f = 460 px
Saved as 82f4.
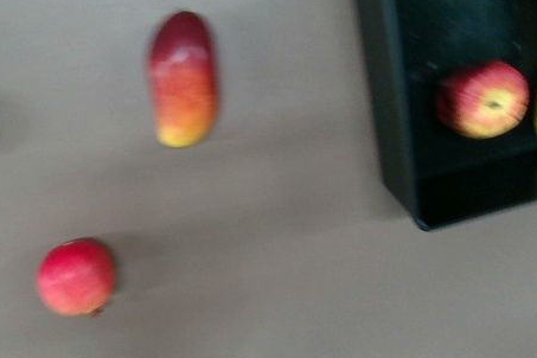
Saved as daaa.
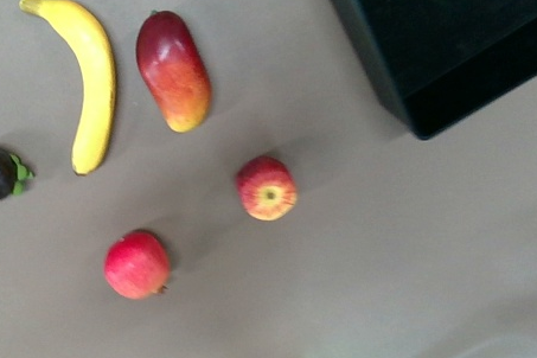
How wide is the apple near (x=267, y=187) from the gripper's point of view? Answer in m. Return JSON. {"estimate_m": 0.062}
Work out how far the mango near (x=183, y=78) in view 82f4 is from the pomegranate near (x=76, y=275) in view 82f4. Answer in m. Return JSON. {"estimate_m": 0.218}
